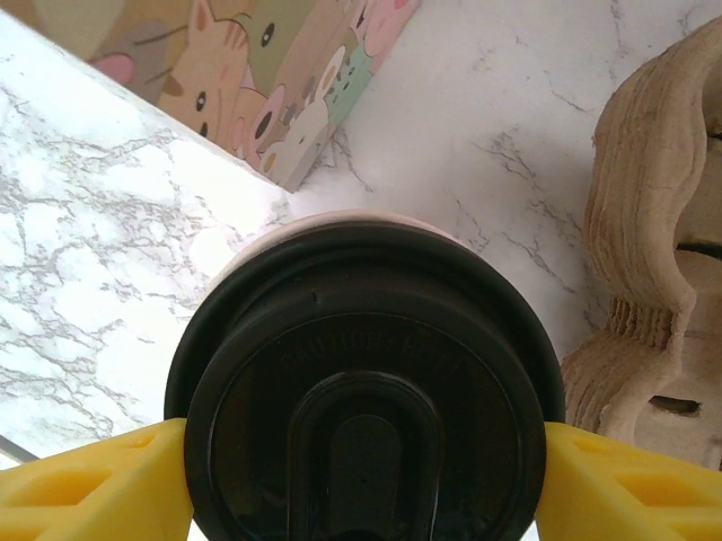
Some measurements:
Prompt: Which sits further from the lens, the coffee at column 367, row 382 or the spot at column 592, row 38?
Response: The spot at column 592, row 38.

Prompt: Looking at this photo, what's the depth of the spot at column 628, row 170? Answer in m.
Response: 0.148 m.

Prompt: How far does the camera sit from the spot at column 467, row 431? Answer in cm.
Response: 8.2 cm.

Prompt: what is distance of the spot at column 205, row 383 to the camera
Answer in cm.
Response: 8.0 cm.

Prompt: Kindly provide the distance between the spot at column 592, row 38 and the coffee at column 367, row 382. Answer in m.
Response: 0.217 m.

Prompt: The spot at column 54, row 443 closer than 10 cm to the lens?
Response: No.

